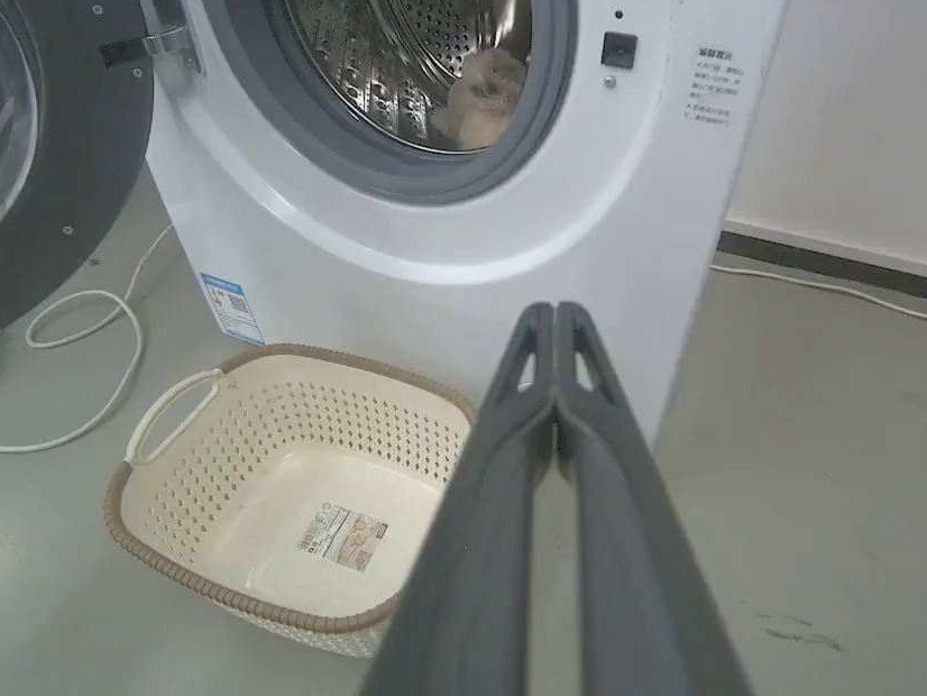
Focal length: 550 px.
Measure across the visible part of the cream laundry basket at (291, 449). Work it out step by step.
Physical size ≈ 25.3 cm
Edge pixels: (225, 609), (333, 351)
Size in pixels = √((333 - 225)² + (609 - 351)²) = 280 px
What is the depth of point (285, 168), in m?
0.555
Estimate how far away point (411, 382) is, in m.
0.567
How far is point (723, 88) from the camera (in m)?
0.344
